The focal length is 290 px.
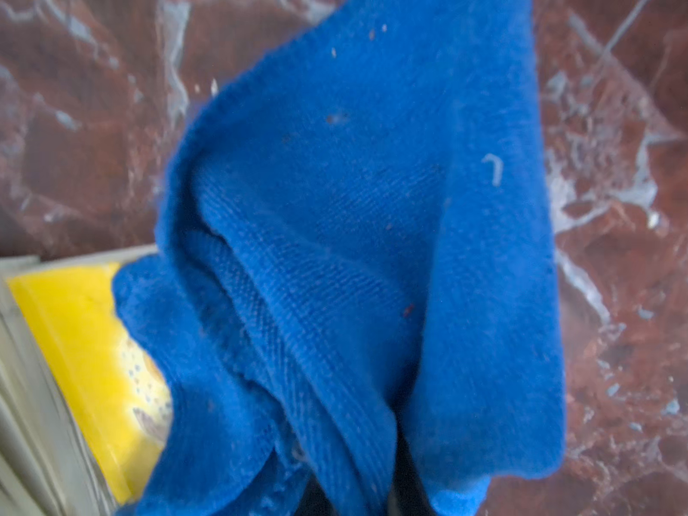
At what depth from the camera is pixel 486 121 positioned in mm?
72

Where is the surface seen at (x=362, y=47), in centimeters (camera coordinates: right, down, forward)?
(0.5, -5.0, 7.4)

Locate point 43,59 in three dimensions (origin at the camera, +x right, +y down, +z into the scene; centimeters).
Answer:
(-9.2, -5.7, 9.5)

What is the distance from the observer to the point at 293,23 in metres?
0.085

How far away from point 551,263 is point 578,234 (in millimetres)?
22

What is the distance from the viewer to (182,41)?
0.089m

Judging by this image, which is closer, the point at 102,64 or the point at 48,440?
the point at 102,64

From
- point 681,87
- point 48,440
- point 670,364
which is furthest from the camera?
point 48,440

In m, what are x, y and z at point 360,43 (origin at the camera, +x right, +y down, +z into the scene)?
(0.004, -0.051, 0.073)

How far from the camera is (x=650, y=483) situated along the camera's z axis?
115 millimetres

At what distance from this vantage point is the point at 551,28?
0.253 ft

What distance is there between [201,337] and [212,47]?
3.18 inches

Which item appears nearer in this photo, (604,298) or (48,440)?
(604,298)

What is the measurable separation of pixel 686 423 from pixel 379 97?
0.164 meters

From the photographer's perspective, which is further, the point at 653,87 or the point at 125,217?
the point at 125,217

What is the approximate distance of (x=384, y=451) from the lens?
67 mm

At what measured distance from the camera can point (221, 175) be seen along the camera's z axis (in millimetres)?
80

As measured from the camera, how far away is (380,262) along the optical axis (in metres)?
0.083

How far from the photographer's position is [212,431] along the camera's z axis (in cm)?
9.8

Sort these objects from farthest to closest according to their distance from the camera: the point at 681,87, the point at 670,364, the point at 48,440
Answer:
the point at 48,440, the point at 670,364, the point at 681,87

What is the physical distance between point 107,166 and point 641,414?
0.215m

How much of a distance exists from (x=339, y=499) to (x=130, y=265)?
85 mm

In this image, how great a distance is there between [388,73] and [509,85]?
31 mm
